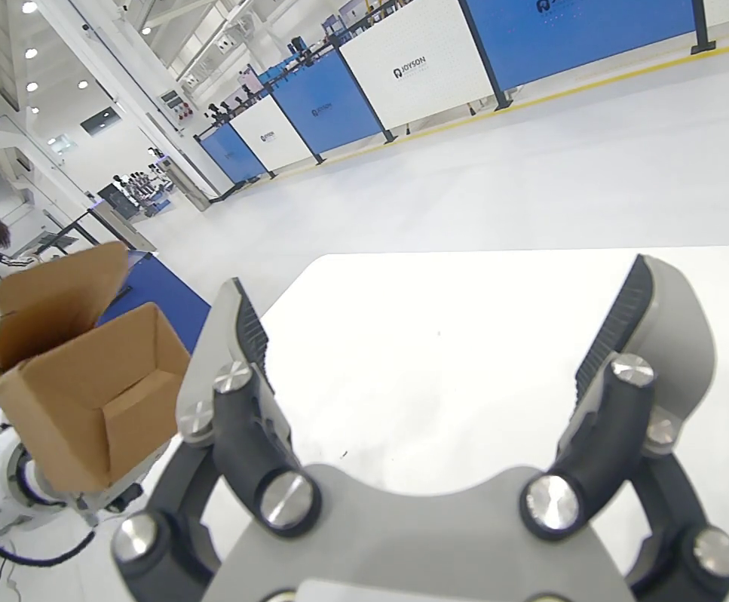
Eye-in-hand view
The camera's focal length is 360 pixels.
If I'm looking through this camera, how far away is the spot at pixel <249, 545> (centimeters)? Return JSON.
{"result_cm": 6.1}
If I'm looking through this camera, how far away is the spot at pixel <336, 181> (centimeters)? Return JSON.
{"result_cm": 400.0}
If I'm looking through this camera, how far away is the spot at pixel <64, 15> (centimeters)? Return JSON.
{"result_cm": 402.2}
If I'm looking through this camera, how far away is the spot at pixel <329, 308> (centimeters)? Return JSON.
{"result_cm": 77.8}
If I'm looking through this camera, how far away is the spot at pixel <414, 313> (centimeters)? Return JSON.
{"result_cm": 62.1}
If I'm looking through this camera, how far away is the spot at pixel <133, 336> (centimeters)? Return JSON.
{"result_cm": 24.8}
